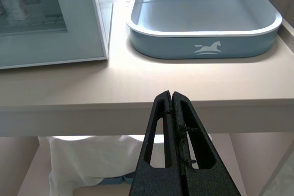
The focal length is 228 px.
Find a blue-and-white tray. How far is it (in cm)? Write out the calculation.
Pixel: (204, 44)
Opposite edges: (126, 22), (281, 22)
Size in pixels = 281 − 126 = 155 px
True size ≈ 32.4 cm
Distance = focal length × true size ÷ size in pixels = 228 × 32.4 ÷ 155 = 47.7 cm
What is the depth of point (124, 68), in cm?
47.1
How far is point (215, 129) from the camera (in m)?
0.45
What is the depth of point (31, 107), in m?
0.41
